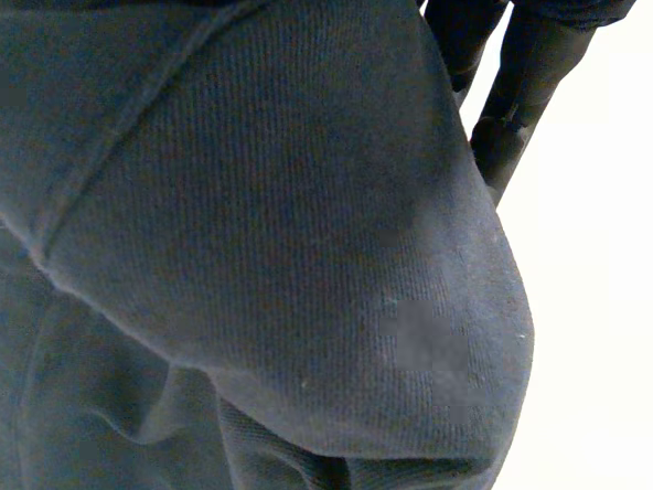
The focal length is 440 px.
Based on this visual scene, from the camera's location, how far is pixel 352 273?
71 mm

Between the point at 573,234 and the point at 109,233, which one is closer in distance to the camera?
the point at 109,233

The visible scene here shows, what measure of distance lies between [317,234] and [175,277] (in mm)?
22

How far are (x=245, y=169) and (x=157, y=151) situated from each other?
1.2 centimetres

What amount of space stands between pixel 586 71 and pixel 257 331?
2.415ft

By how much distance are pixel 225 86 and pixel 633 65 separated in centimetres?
76.9

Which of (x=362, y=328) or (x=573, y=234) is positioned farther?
(x=573, y=234)

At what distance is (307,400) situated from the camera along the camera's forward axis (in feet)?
0.225

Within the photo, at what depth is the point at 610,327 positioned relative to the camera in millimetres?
488

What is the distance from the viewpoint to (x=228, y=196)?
6.4cm

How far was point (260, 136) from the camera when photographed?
6.5 cm

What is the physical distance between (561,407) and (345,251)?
0.492m

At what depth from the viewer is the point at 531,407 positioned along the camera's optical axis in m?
0.464

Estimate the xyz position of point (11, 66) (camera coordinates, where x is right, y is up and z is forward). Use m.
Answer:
(-0.045, 0.025, 0.061)

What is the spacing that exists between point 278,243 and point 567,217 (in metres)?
0.573

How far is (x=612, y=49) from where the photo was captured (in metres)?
0.645

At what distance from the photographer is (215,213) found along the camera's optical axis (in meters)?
0.064

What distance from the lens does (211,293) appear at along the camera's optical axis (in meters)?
0.064

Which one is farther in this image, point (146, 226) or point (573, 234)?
point (573, 234)

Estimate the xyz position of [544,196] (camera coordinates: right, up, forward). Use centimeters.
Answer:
(28.2, 6.2, 56.3)

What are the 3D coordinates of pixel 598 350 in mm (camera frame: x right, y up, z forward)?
(301, -117, 480)
